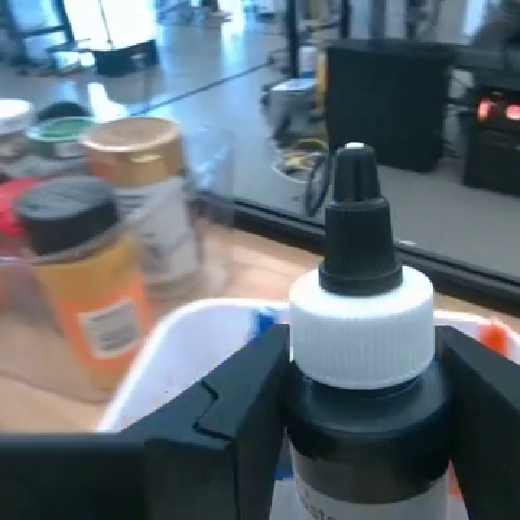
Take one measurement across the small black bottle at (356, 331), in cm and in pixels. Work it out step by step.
Physical size ~ 2.6 cm
Endpoints: (291, 331), (434, 331)
Size in pixels = 434 - 291 = 143 px
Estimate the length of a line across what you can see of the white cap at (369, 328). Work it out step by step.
Physical size ~ 2.6 cm
Endpoints: (291, 331), (434, 327)
Size in pixels = sqrt((434 - 291)**2 + (331 - 327)**2) = 143 px
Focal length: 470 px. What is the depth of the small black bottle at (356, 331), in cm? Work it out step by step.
Distance = focal length * physical size / size in pixels = 470 * 2.6 / 143 = 8.5 cm
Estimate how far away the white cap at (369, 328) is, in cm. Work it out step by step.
Distance = focal length * physical size / size in pixels = 470 * 2.6 / 143 = 8.5 cm
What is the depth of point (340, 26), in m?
2.748
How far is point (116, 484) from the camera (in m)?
0.035
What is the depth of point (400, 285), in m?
0.085
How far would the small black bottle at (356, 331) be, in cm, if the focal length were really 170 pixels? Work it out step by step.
Distance = focal length * physical size / size in pixels = 170 * 2.6 / 143 = 3.1 cm
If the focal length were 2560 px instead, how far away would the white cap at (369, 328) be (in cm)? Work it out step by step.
Distance = focal length * physical size / size in pixels = 2560 * 2.6 / 143 = 46.5 cm
